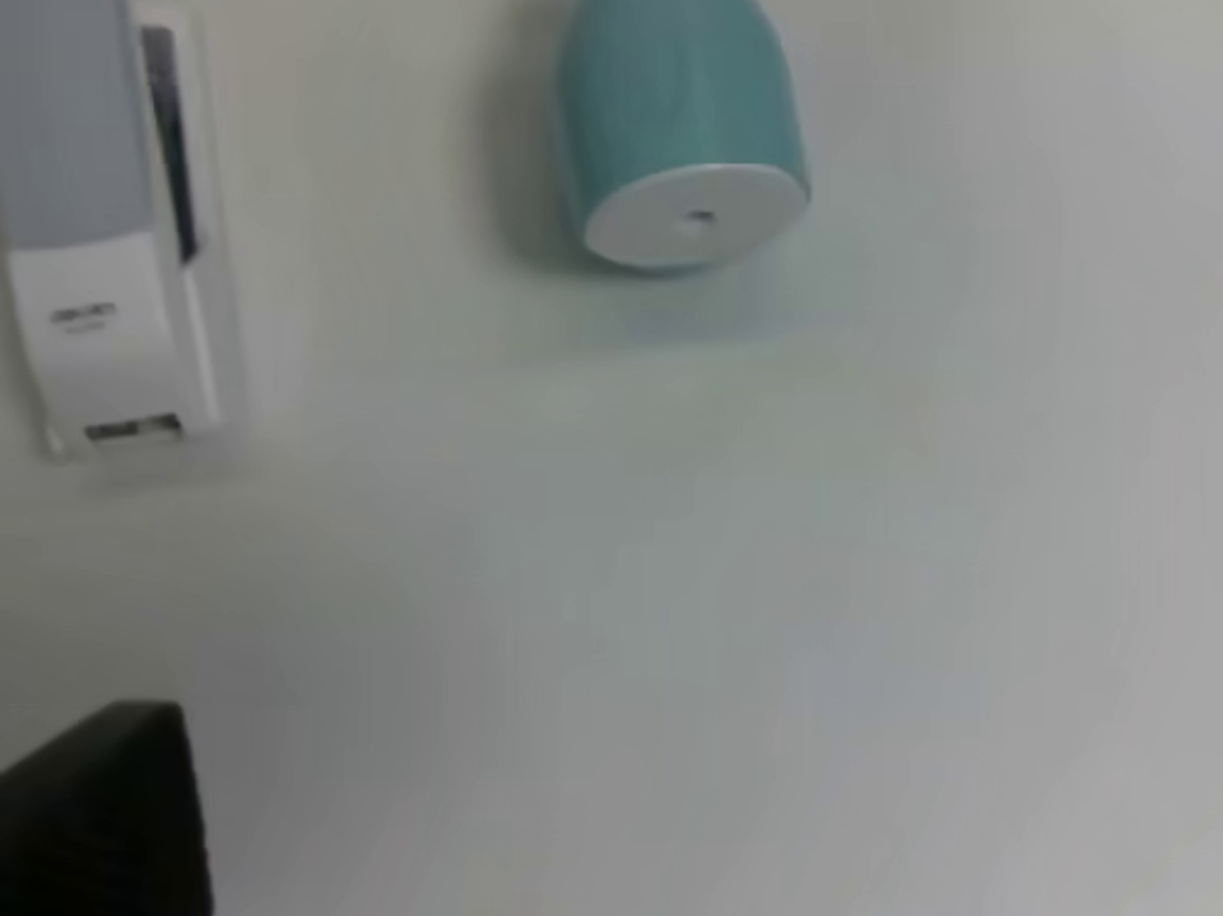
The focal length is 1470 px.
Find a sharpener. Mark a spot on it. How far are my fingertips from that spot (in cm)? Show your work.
Where the fingertips would meet: pixel (832, 824), depth ~ 12.0 cm
Sharpener: pixel (672, 96), depth ~ 35.0 cm
Forward = object depth - fingertip depth = 35.0 - 12.0 = 23.0 cm
Right of the fingertips ~ -2.9 cm
Down from the fingertips ~ -11.4 cm
Distance = sqrt(forward**2 + right**2 + down**2) = sqrt(23.0**2 + (-2.9)**2 + (-11.4)**2) = 25.8 cm
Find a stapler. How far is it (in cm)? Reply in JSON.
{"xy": [98, 172], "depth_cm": 35.5}
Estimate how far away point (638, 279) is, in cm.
43.1
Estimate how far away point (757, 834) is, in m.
0.39
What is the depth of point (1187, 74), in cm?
46.4
